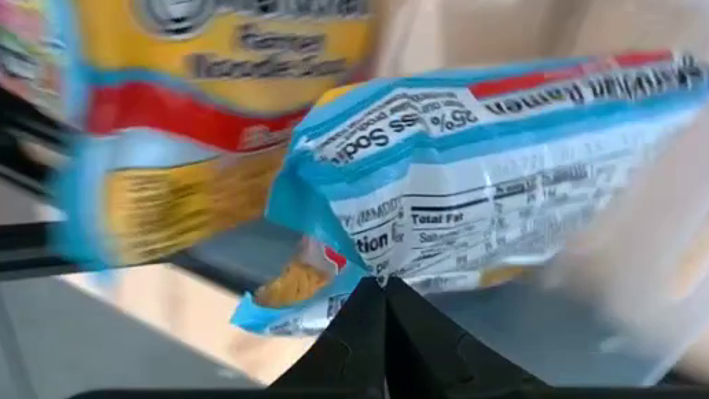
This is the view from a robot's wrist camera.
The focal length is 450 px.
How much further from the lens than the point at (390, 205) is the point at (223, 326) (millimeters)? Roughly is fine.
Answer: by 239 millimeters
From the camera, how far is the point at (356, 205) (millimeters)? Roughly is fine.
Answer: Roughly 104 millimeters from the viewpoint.
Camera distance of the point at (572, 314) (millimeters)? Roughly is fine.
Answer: 242 millimeters from the camera.
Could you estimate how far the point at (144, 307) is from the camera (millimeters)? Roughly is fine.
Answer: Close to 379 millimeters.
